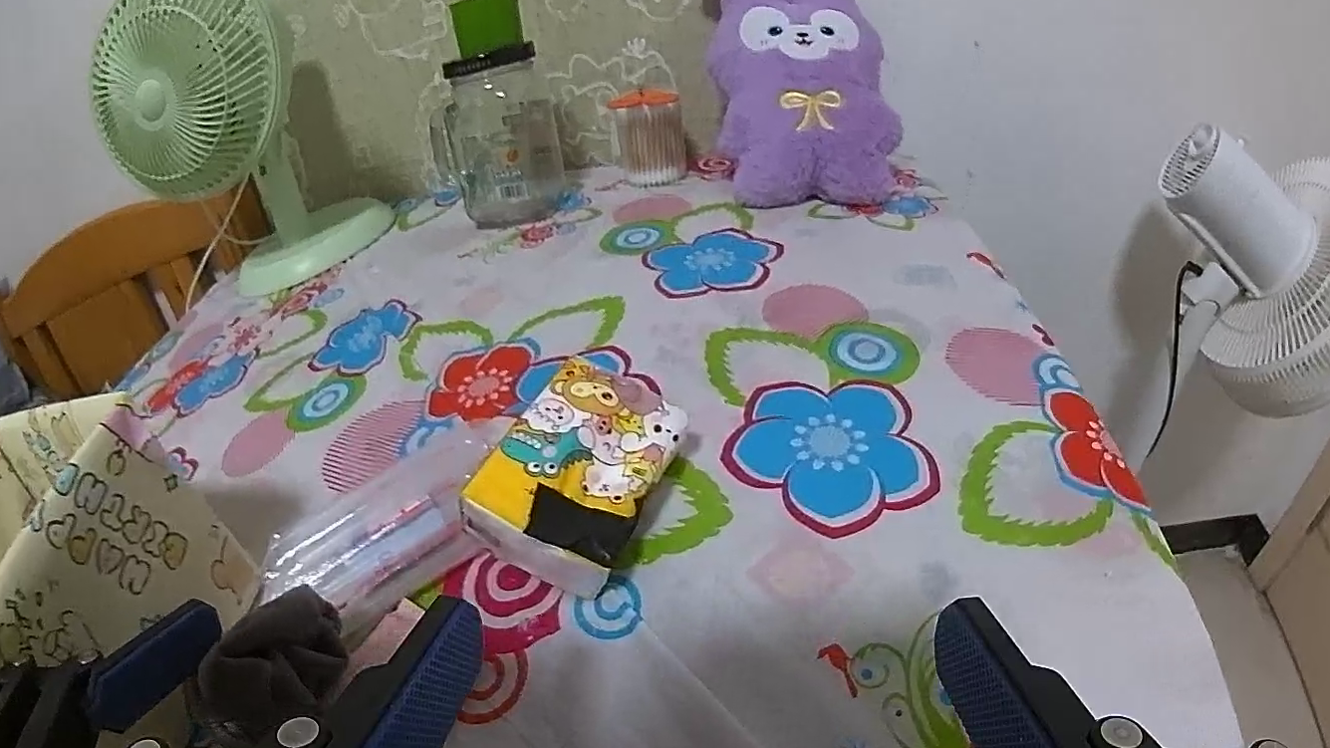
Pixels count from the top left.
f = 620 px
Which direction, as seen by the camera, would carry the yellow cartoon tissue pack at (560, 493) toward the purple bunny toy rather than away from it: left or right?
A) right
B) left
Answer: A) right
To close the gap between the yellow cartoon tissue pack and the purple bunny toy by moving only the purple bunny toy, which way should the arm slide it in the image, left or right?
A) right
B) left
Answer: B) left
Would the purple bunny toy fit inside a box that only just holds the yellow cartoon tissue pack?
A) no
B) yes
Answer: A) no
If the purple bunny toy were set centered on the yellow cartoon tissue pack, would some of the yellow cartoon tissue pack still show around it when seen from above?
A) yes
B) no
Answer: B) no
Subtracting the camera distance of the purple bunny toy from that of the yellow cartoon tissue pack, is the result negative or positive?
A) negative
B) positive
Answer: A) negative
